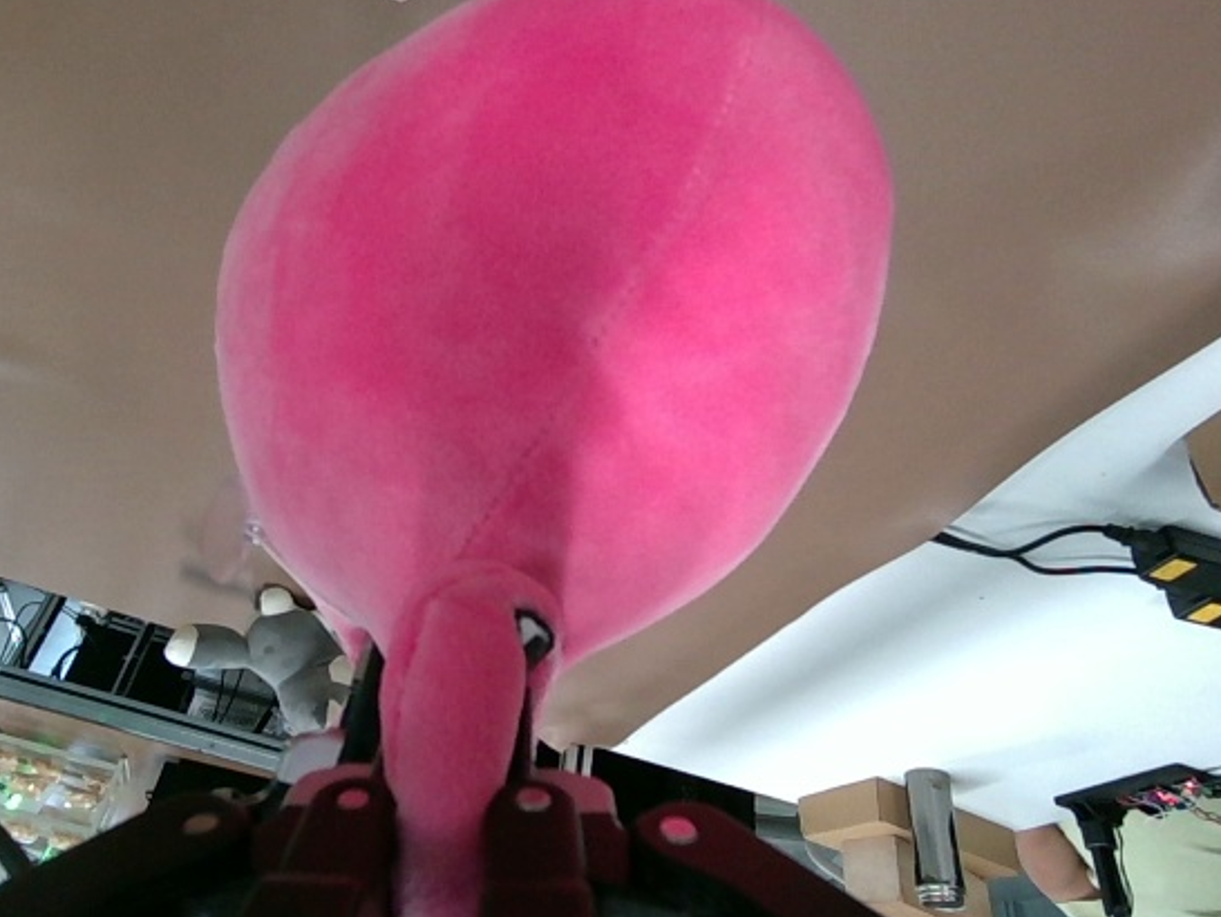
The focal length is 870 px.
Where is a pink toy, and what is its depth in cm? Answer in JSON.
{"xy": [553, 280], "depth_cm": 13.2}
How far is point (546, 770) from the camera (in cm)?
12.6
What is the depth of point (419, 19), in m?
0.473
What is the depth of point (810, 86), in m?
0.146
